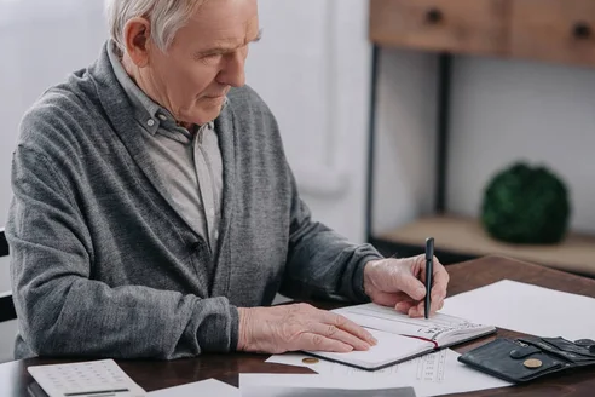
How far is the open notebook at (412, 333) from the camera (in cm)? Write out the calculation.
Opposite edges: (334, 309), (494, 332)
Actual size ≈ 22.5 cm
Apparent size = √((494 − 334)² + (332 − 309)²) = 162 px
Focal length ≈ 1790 px
Depth = focal length × actual size / apparent size = 1790 × 22.5 / 162 = 248.6 cm
